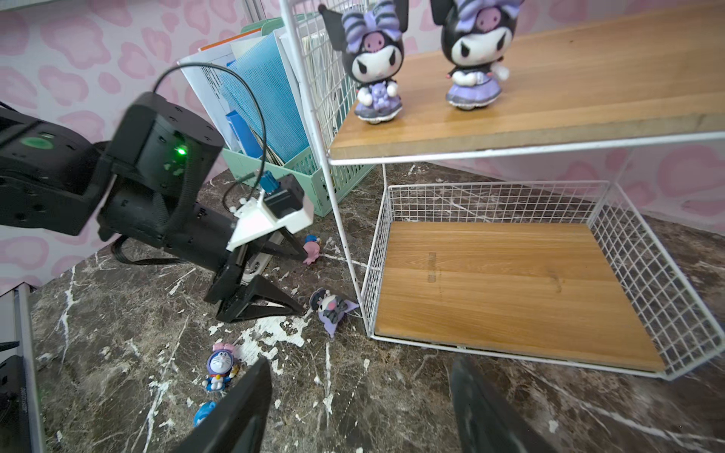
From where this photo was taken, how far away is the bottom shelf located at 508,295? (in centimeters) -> From where the picture was taken, the bottom shelf located at 508,295 is about 32.2 centimetres away.
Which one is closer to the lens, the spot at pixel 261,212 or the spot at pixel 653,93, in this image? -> Of the spot at pixel 261,212 and the spot at pixel 653,93, the one in front from the camera's view is the spot at pixel 653,93.
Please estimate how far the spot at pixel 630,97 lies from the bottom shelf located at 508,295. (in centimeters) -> The distance from the spot at pixel 630,97 to the bottom shelf located at 508,295 is 24.3 centimetres.
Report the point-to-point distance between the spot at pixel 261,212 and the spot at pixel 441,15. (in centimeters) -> In the real scene, the spot at pixel 261,212 and the spot at pixel 441,15 are separated by 21.5 centimetres, point to point.
